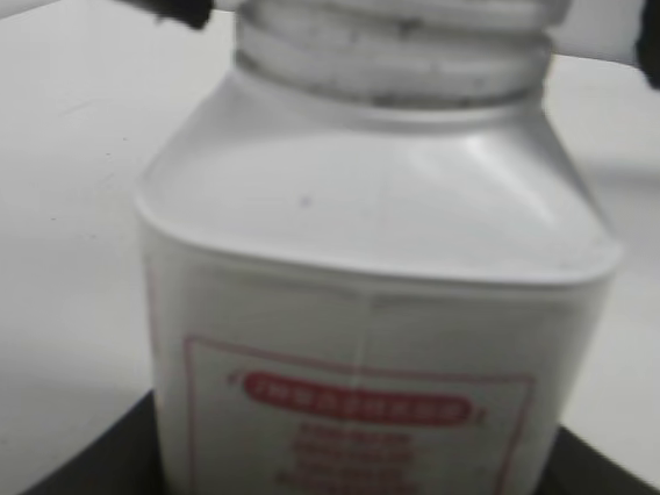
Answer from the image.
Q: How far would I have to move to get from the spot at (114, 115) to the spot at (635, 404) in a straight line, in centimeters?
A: ~28.8 cm
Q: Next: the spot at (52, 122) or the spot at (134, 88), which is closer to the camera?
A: the spot at (52, 122)
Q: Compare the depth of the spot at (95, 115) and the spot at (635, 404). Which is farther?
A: the spot at (95, 115)
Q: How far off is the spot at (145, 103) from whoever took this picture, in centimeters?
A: ~34.5 cm
